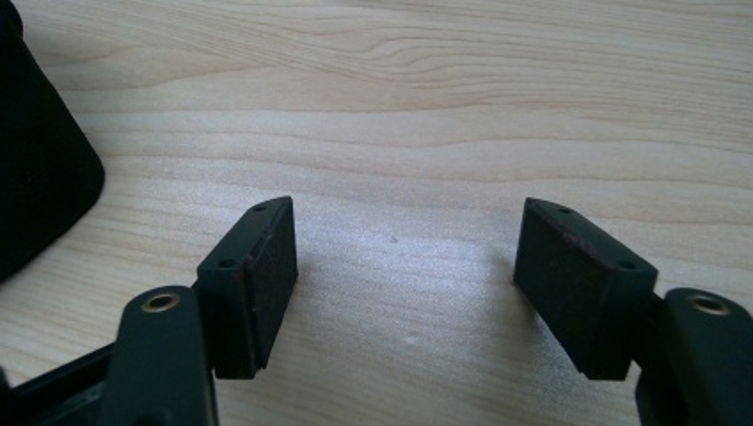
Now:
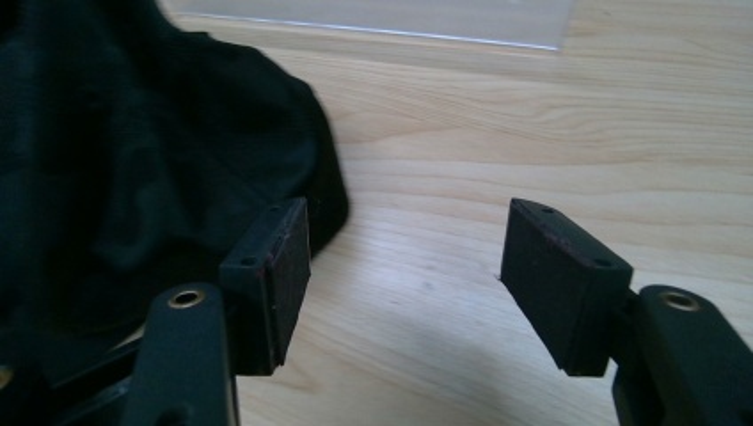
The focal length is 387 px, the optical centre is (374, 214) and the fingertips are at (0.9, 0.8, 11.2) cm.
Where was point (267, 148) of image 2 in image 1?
out of view
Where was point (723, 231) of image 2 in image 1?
[562, 186]
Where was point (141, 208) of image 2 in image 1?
out of view
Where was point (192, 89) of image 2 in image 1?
out of view
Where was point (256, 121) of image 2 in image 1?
out of view
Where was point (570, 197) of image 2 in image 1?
[396, 152]
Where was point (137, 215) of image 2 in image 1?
out of view
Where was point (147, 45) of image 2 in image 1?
out of view
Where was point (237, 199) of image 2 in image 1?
out of view
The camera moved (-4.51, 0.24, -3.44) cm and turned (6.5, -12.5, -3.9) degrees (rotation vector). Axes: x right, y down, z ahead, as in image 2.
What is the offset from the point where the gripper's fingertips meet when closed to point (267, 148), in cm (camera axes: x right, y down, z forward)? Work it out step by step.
Same point in image 1: out of view, so can't triangulate
Depth ≈ 13.6 cm
Right of the camera = (x - centre x) · depth / focal length = (267 - 374) · 13.6 / 387 = -3.8 cm
Down from the camera = (y - centre y) · depth / focal length = (148 - 214) · 13.6 / 387 = -2.3 cm
Offset = (right, down, depth) - fingertips = (-3.8, -2.3, 13.6) - (0.9, 0.8, 11.2) = (-4.7, -3.1, 2.4) cm
Is that point where the fingertips would close? no
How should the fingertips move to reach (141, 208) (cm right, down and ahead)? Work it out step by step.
Same point in image 1: out of view, so can't triangulate
Depth ≈ 12.2 cm
Right of the camera = (x - centre x) · depth / focal length = (141 - 374) · 12.2 / 387 = -7.3 cm
Down from the camera = (y - centre y) · depth / focal length = (208 - 214) · 12.2 / 387 = -0.2 cm
Offset = (right, down, depth) - fingertips = (-7.3, -0.2, 12.2) - (0.9, 0.8, 11.2) = (-8.2, -1.0, 1.0) cm
Is that point where the fingertips would close? no
